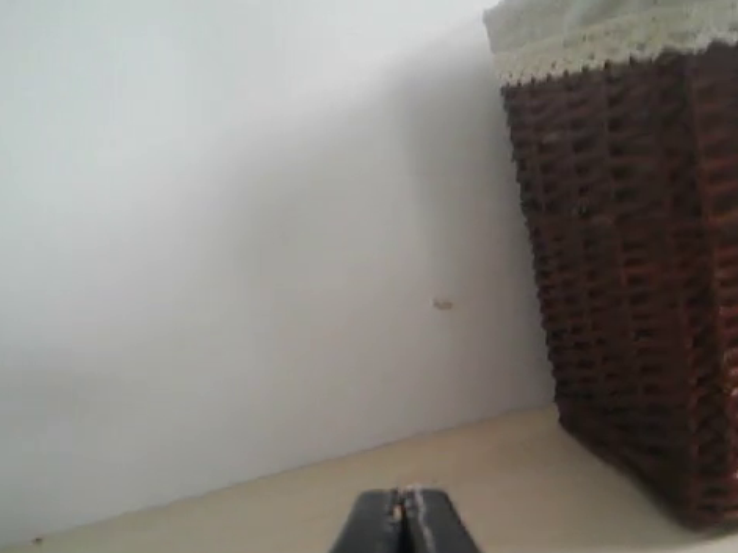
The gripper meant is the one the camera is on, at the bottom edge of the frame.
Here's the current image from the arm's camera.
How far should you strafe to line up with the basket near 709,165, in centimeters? 16.7 cm right.
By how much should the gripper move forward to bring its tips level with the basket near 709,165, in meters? Approximately 0.325 m.
